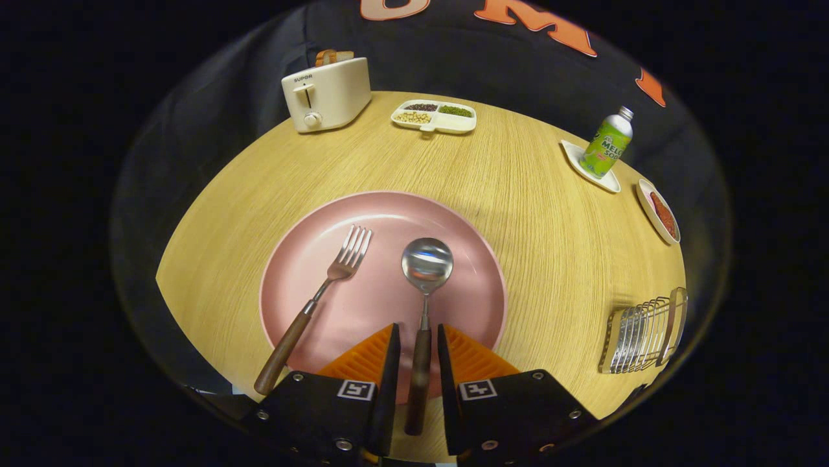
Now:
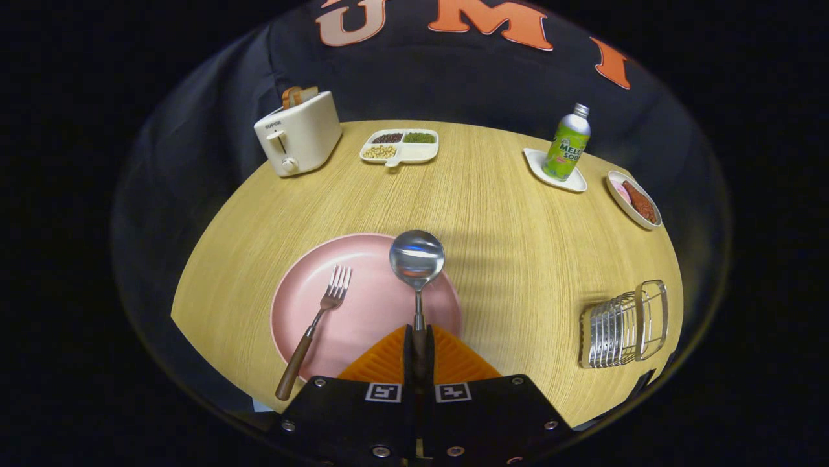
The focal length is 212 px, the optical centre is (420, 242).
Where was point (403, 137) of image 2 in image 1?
[438, 108]
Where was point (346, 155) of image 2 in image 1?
[375, 118]
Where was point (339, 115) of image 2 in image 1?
[371, 82]
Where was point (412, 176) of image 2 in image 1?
[447, 144]
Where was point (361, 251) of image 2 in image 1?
[384, 213]
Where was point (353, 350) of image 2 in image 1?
[361, 334]
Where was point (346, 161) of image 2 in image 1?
[374, 123]
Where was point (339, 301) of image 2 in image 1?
[351, 271]
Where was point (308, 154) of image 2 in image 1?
[335, 111]
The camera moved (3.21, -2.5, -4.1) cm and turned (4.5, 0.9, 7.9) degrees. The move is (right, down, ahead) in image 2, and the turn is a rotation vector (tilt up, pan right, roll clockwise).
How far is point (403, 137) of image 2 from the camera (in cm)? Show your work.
Same point in image 1: (438, 108)
Lens distortion: too large to triangulate
Depth ≈ 43.4 cm
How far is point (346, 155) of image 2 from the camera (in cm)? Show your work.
Same point in image 1: (375, 118)
Lens distortion: too large to triangulate
Depth ≈ 42.6 cm
